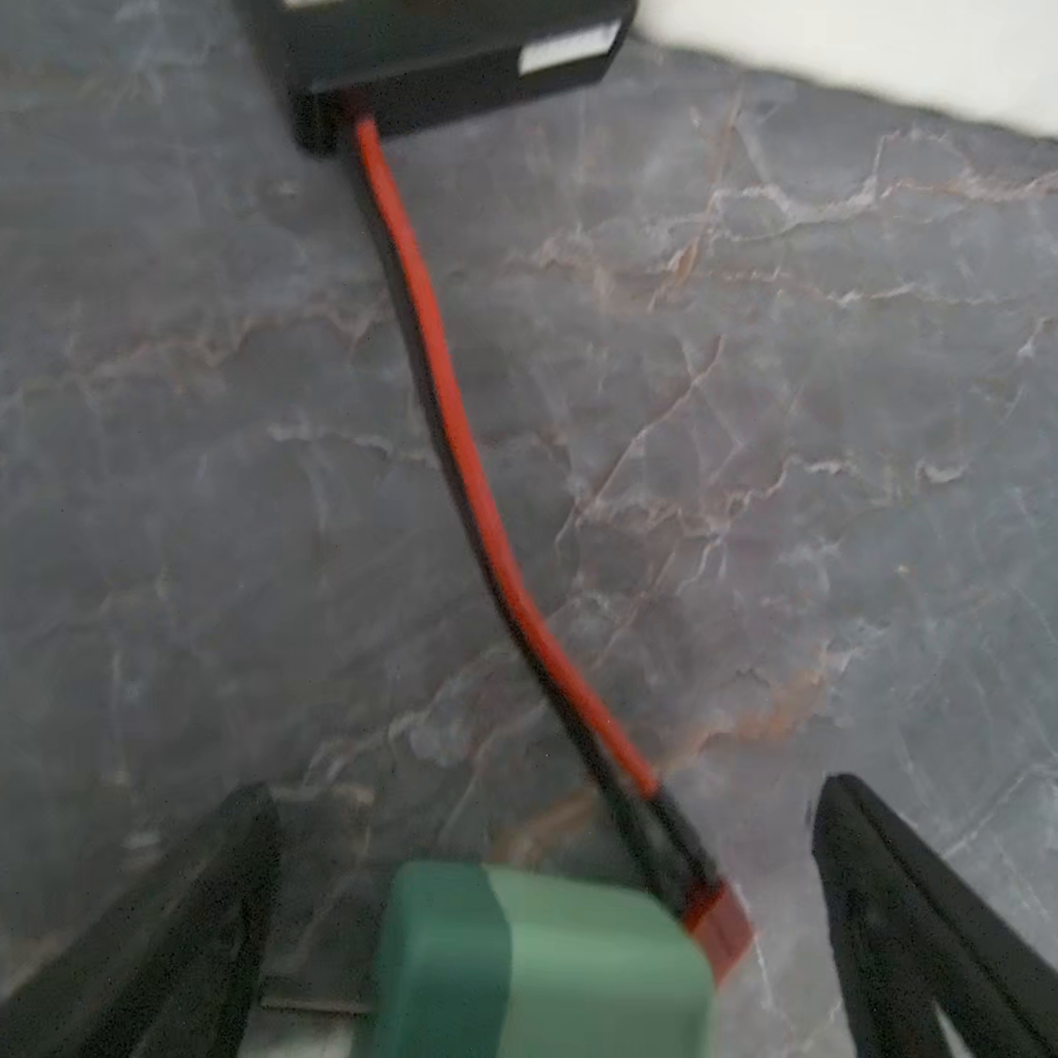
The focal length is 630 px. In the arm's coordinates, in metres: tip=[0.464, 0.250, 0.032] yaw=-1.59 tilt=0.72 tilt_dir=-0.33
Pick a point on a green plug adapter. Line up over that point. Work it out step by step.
Green plug adapter: pixel (531, 963)
Where the gripper would land: (519, 805)
Offset right in the picture ≈ -0.004 m
Offset up in the picture ≈ -0.012 m
Picture right, in the arm's axes = (cos(yaw), sin(yaw)) = (cos(-1.59), sin(-1.59)) = (-0.019, -1.000)
Picture up, in the arm's axes = (-sin(yaw), cos(yaw)) = (1.000, -0.019)
Move = offset right × picture right + offset up × picture up = -0.004 × (-0.019, -1.000) + (-0.012) × (1.000, -0.019) = (-0.012, 0.004) m
Target = tip + move = (0.464, 0.250) + (-0.012, 0.004) = (0.452, 0.254) m
Length of the move = √((-0.012)² + 0.004²) = 0.013 m
Lined up already (within 0.02 m)? 0.013 < 0.02, so yes
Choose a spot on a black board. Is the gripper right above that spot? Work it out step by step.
Black board: pixel (432, 42)
Where the gripper would land: (519, 805)
Offset right in the picture ≈ -0.022 m
Offset up in the picture ≈ 0.120 m
Picture right, in the arm's axes = (cos(yaw), sin(yaw)) = (cos(-1.59), sin(-1.59)) = (-0.019, -1.000)
Picture up, in the arm's axes = (-sin(yaw), cos(yaw)) = (1.000, -0.019)
Move = offset right × picture right + offset up × picture up = -0.022 × (-0.019, -1.000) + 0.120 × (1.000, -0.019) = (0.120, 0.020) m
Target = tip + move = (0.464, 0.250) + (0.120, 0.020) = (0.584, 0.270) m
Length of the move = √(0.120² + 0.020²) = 0.122 m
Lined up (within 0.02 m)? 0.122 ≥ 0.02, so no
